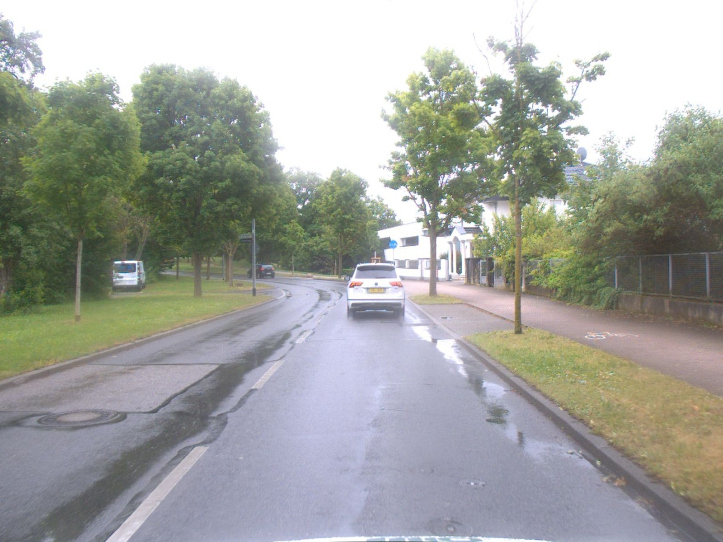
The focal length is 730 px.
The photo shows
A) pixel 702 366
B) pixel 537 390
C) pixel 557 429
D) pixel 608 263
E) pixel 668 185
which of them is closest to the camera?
pixel 557 429

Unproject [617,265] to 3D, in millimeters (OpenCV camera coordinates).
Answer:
(7461, -146, 20972)

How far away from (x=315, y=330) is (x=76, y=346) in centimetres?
683

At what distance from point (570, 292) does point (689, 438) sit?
2043 cm

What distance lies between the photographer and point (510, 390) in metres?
9.65

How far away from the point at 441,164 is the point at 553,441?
25.8m

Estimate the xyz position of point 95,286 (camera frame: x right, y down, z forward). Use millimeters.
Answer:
(-12085, 658, 33640)

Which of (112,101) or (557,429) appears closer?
(557,429)

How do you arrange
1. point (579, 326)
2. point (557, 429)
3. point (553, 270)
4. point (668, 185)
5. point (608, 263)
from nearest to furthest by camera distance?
point (557, 429)
point (668, 185)
point (579, 326)
point (608, 263)
point (553, 270)

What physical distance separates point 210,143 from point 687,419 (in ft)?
91.7

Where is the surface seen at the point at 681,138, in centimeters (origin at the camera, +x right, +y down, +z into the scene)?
(723, -286, 1624)

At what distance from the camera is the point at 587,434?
667 cm

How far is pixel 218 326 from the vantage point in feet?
68.7

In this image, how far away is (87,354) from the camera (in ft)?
41.9

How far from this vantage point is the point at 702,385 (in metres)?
8.90

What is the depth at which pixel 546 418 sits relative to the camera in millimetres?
7857

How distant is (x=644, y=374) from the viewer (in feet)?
31.8

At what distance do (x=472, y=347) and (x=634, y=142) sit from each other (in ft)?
42.8

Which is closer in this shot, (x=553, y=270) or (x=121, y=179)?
(x=121, y=179)

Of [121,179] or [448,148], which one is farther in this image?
[448,148]

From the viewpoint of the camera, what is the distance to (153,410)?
8.16m

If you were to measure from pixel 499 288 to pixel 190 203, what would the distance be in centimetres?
1631

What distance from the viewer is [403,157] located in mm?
33953
